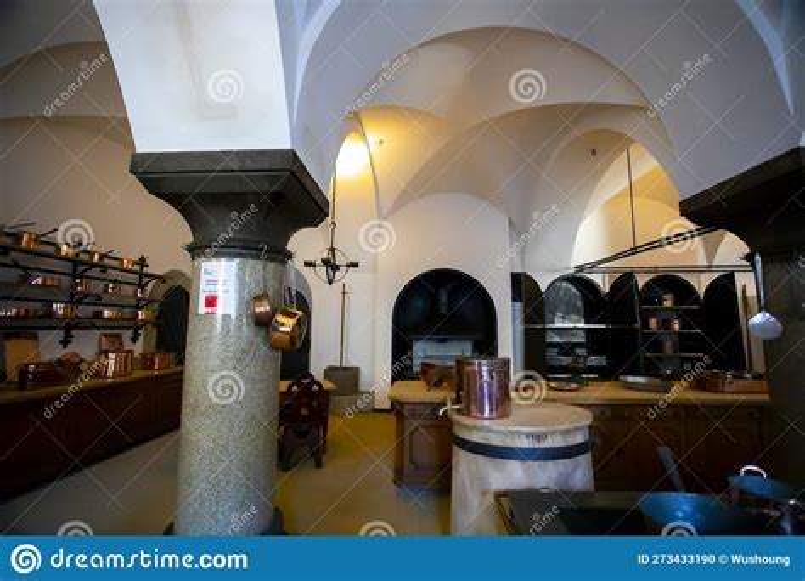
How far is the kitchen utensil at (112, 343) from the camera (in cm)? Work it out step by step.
Opposite edges: (98, 342), (124, 342)
True size ≈ 35.2 cm
Size in pixels = 124 − 98 = 26 px
Focal length ≈ 350 px
Distance from the camera = focal length × true size / size in pixels = 350 × 35.2 / 26 = 473.8 cm
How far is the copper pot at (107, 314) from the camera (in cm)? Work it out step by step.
Opposite edges: (92, 312), (122, 314)
True size ≈ 38.9 cm
Size in pixels = √((122 − 92)² + (314 − 312)²) = 30 px
Distance from the camera = focal length × true size / size in pixels = 350 × 38.9 / 30 = 453.8 cm
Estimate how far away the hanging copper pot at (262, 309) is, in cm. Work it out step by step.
Opposite edges: (262, 292), (262, 326)
True size ≈ 15.2 cm
Size in pixels = 326 − 292 = 34 px
Distance from the camera = focal length × true size / size in pixels = 350 × 15.2 / 34 = 156.5 cm
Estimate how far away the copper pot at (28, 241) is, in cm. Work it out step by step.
Opposite edges: (15, 240), (38, 240)
True size ≈ 23.4 cm
Size in pixels = 38 − 15 = 23 px
Distance from the camera = focal length × true size / size in pixels = 350 × 23.4 / 23 = 356.1 cm
